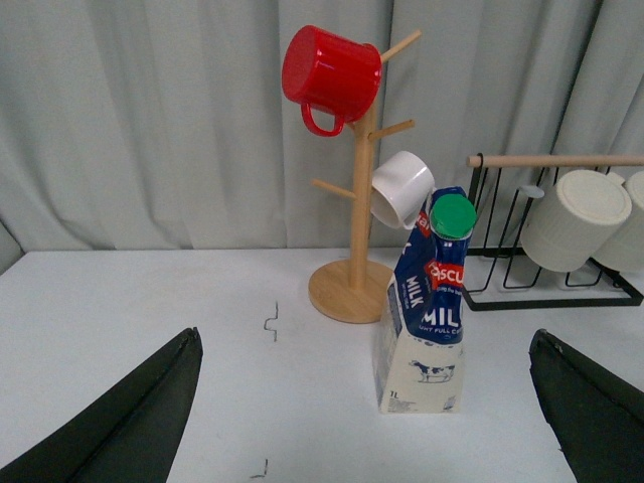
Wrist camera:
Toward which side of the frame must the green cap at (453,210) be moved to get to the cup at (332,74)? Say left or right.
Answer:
left
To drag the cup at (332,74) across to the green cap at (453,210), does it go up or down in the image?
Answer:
down
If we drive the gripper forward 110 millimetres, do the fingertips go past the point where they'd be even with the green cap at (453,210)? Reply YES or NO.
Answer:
NO
